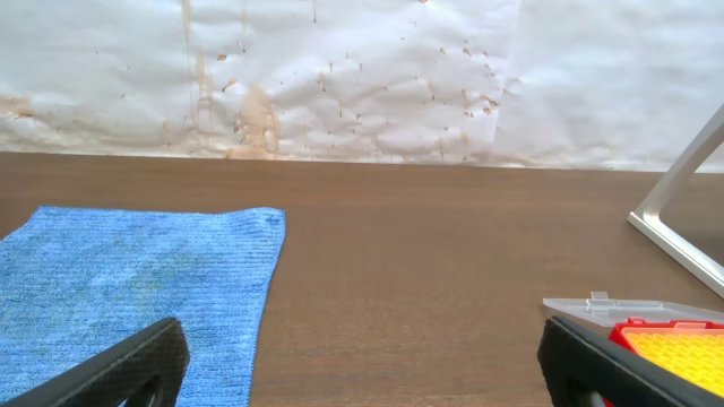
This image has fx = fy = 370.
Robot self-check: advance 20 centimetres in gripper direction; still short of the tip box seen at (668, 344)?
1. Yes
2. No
2
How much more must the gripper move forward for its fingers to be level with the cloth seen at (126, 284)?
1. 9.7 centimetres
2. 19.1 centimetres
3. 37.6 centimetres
2
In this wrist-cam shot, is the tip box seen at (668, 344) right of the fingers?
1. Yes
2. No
1
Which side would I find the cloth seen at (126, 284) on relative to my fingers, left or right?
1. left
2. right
1
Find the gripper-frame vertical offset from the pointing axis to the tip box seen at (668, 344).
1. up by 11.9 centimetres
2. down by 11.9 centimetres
2
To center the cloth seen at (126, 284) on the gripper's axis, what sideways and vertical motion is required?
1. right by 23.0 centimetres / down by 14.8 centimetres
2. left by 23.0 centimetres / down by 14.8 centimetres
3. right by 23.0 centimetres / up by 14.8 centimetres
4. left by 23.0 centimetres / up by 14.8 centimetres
2
